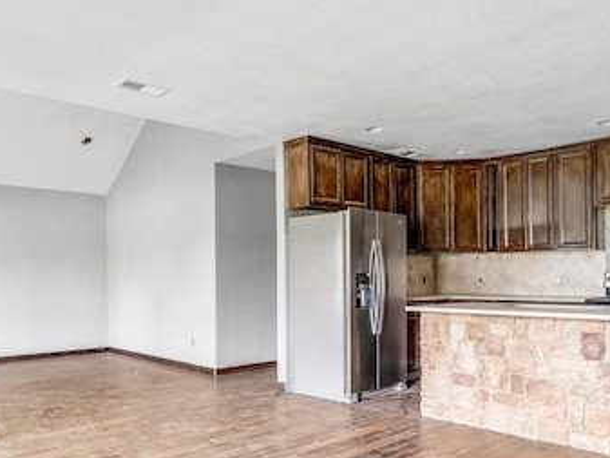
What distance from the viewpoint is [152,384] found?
6.20 meters

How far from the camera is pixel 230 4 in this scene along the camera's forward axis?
2909 mm

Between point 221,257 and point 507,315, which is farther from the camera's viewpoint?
point 221,257

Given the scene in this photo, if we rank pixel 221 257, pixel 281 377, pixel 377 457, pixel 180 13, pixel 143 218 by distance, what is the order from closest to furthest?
1. pixel 180 13
2. pixel 377 457
3. pixel 281 377
4. pixel 221 257
5. pixel 143 218

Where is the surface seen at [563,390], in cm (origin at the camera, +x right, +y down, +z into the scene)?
(178, 111, 381)

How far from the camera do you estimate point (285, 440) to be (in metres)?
3.96

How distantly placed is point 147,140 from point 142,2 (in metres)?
5.65

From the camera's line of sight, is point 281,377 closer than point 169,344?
Yes

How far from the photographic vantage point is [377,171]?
21.0ft

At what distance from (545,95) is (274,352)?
4.72m

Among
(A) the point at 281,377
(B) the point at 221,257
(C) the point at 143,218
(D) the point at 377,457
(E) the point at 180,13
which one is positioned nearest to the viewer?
(E) the point at 180,13

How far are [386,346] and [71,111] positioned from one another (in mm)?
5000

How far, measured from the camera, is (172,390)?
19.3 ft

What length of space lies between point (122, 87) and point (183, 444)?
8.56 ft

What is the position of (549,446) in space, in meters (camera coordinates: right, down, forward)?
(1.67, 1.49, 3.76)

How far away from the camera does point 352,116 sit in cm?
497

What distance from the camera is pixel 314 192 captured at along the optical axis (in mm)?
5652

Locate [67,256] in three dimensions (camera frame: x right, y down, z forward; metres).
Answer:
(-3.72, 0.44, 8.73)

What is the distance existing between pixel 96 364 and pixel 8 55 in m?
5.27

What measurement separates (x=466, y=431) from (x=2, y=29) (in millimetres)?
3990

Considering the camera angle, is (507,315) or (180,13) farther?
(507,315)

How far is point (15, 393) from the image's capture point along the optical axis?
18.8ft

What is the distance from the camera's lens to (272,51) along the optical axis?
3.54 metres
